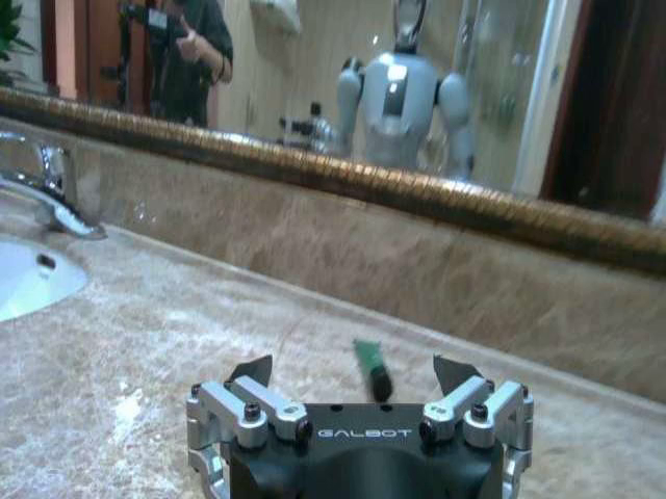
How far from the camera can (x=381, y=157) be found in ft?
4.334

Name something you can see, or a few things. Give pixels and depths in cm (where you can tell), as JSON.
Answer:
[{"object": "faucet", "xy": [46, 192], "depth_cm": 58.3}, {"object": "white sink", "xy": [32, 279]}]

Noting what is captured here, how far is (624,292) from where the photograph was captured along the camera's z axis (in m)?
0.452

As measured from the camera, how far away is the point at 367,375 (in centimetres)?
38.4

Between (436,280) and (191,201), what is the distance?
45.3cm

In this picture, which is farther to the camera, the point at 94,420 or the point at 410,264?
the point at 410,264

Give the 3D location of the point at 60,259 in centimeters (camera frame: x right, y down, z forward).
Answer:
(-44.6, 0.2, 54.5)

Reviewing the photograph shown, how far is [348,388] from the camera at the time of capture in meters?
0.373

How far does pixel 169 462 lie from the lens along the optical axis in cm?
25.2

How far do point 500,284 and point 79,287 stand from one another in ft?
1.943

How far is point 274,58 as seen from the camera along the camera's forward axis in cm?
133.3

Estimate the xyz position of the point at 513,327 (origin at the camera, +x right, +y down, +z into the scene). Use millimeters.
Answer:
(264, 79, 498)

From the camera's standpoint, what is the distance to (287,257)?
1.939 ft

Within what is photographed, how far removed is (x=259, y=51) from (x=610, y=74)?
1.313 m

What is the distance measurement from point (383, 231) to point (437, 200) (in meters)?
0.090

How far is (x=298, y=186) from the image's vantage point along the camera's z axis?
57.3 centimetres

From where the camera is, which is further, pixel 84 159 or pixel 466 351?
pixel 84 159

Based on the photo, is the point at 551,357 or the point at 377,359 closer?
the point at 377,359
